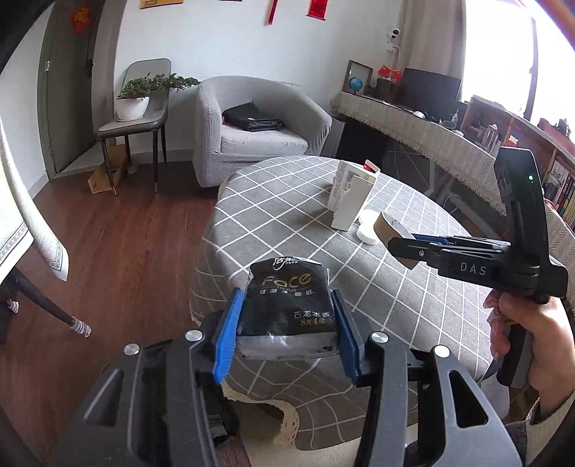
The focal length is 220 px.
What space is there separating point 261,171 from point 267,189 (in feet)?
0.17

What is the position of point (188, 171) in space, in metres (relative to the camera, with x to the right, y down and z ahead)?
(-0.672, -0.460, 1.372)

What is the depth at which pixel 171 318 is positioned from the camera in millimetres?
632

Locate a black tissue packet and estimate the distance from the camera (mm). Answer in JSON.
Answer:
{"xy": [288, 305], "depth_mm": 107}

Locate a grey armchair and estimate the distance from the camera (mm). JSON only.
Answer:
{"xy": [259, 129], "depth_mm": 1133}

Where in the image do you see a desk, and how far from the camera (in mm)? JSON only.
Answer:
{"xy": [413, 122], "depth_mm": 908}

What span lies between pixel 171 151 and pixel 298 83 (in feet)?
3.56

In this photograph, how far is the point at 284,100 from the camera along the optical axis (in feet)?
4.03

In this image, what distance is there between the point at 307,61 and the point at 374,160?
97.6 centimetres

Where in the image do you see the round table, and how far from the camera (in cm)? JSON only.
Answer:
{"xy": [288, 223], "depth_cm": 25.6}

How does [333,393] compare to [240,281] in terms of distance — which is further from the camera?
[240,281]

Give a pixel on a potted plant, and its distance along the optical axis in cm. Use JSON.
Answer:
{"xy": [137, 97], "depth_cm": 80.2}

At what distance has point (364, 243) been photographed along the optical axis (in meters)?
0.26

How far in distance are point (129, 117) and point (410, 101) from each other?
1.95 meters

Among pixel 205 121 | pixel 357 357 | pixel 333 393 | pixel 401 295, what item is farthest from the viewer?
pixel 205 121

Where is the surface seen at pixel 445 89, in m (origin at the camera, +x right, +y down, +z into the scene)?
(1.070, -0.997, 0.932)

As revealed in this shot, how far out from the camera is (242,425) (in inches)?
16.80

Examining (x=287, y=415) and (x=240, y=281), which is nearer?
(x=240, y=281)

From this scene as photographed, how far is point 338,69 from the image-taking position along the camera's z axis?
133.1cm

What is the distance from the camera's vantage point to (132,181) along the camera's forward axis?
1.19 metres

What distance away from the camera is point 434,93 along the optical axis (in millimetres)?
1031

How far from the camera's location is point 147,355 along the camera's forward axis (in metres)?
0.06
